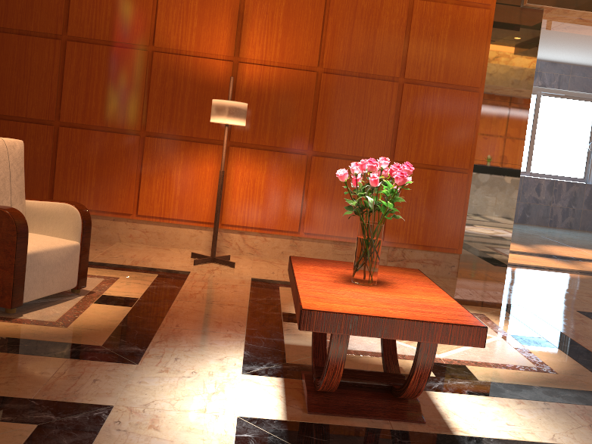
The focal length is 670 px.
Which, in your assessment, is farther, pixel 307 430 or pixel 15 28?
pixel 15 28

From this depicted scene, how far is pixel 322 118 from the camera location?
6430 millimetres

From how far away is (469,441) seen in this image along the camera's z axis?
111 inches

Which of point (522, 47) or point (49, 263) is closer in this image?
point (49, 263)

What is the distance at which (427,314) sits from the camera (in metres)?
2.67

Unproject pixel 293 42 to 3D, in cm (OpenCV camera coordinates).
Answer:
(-3, -171, 633)

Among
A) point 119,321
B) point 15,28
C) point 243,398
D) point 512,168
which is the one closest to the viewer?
point 243,398

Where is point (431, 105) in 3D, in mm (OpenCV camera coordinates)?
(1321, -1134, 6461)

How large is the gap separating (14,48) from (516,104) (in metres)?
4.82

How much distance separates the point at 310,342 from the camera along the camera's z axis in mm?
3964

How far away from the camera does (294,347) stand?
383 centimetres

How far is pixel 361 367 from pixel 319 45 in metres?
3.68

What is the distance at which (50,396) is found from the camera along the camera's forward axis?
2.80m

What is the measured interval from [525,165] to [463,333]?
41.4 ft

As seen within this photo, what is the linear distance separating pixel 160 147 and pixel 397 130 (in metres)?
2.29

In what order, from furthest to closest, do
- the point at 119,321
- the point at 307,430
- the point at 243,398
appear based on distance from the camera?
the point at 119,321, the point at 243,398, the point at 307,430

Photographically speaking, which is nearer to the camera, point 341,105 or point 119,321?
point 119,321

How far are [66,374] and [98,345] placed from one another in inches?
17.5

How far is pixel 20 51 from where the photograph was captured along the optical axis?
20.4 feet

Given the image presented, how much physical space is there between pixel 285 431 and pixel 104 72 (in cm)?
456

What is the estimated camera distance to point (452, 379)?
358 centimetres

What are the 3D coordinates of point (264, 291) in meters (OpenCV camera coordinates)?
(-0.24, 0.53, 5.14)

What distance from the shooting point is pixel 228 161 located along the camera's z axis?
644 centimetres
